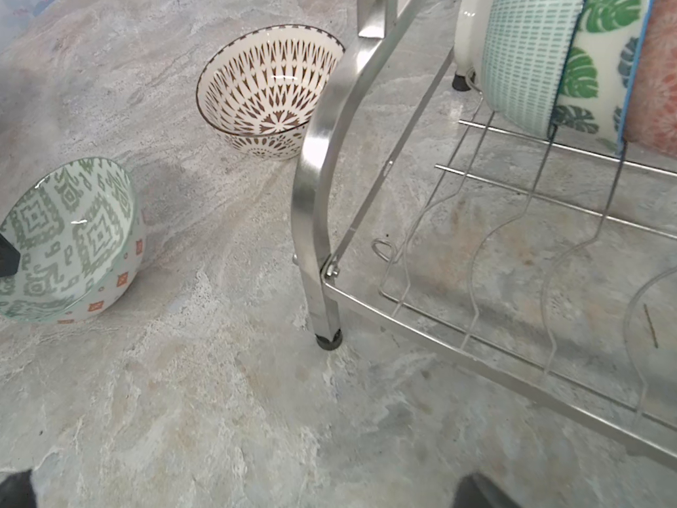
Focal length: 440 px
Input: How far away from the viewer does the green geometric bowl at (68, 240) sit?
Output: approximately 30.7 cm
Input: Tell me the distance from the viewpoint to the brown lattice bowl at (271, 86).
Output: approximately 36.8 cm
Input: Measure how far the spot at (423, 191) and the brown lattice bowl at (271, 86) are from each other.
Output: approximately 15.1 cm
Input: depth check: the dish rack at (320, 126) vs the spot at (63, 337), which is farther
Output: the spot at (63, 337)
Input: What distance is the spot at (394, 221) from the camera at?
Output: approximately 32.1 cm
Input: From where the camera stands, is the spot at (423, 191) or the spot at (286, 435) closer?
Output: the spot at (286, 435)
